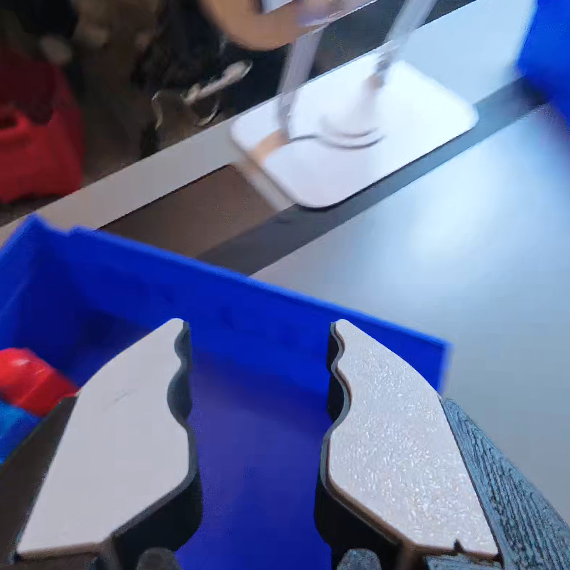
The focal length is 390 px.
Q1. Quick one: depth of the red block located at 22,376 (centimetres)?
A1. 23.2 centimetres

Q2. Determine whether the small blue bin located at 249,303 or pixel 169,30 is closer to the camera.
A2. The small blue bin located at 249,303

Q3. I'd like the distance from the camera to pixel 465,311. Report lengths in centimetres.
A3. 34.1 centimetres

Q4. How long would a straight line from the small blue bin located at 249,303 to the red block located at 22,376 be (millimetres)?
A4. 152 millimetres

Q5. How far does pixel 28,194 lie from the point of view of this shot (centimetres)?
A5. 142.3 centimetres

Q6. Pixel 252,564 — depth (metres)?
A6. 0.230 metres

